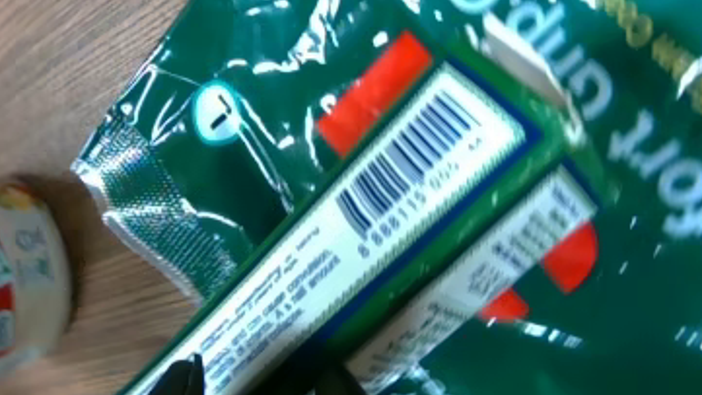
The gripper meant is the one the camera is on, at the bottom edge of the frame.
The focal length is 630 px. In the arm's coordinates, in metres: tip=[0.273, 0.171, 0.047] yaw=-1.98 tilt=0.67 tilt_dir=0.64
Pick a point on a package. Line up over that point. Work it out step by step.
Package: at (629, 384)
Spot straight below the gripper: (284, 370)
Error right in the picture ≈ 0.045 m
Error up in the picture ≈ -0.007 m
Picture right, in the arm's axes = (cos(yaw), sin(yaw)) = (cos(-1.98), sin(-1.98)) = (-0.398, -0.917)
Picture up, in the arm's axes = (-sin(yaw), cos(yaw)) = (0.917, -0.398)
Move = error right × picture right + error up × picture up = 0.045 × (-0.398, -0.917) + (-0.007) × (0.917, -0.398) = (-0.024, -0.038) m
New position = tip + move = (0.273, 0.171) + (-0.024, -0.038) = (0.249, 0.133) m
Distance to move = √((-0.024)² + (-0.038)²) = 0.045 m
Lined up to begin with (within 0.02 m)? 0.045 ≥ 0.02, so no
